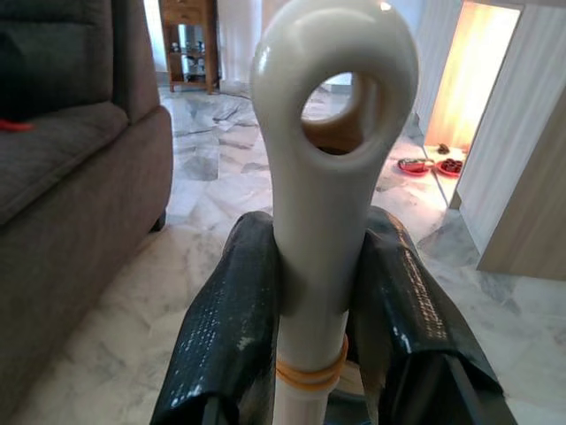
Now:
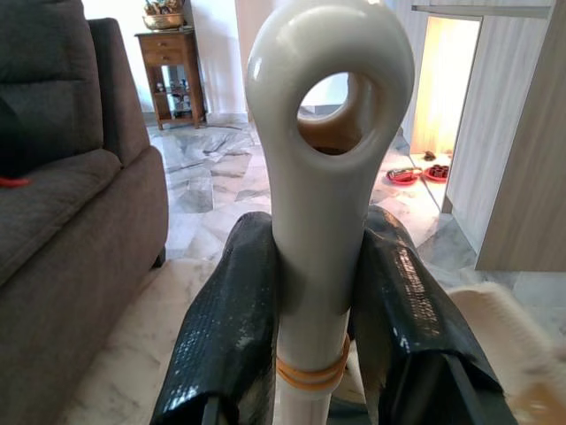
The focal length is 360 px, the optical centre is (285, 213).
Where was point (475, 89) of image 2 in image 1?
[503, 84]
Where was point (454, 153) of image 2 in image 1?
[471, 148]
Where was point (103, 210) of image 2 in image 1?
[106, 166]
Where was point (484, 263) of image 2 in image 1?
[486, 264]
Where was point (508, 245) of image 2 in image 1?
[514, 248]
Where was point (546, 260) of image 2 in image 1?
[551, 268]
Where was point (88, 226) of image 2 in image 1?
[89, 181]
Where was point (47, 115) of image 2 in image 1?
[55, 59]
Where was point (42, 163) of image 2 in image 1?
[46, 110]
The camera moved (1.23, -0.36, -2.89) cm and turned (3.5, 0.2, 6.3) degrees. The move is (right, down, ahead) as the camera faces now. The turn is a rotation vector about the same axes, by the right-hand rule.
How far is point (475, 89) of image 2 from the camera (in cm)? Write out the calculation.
Same point in image 1: (503, 84)
Lens distortion: small
With the camera's turn undone = (503, 84) rotated by (-3.5, -0.2, -6.3) degrees = (483, 86)
Parallax in x = 483 - 475 = 8 px, too small to triangulate
Estimated depth ≈ 128.2 cm
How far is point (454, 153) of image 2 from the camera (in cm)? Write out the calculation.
Same point in image 1: (471, 148)
Lens distortion: small
With the camera's turn undone = (471, 148) rotated by (-3.5, -0.2, -6.3) degrees = (460, 151)
Parallax in x = 460 - 454 = 6 px, too small to triangulate
Estimated depth ≈ 147.5 cm
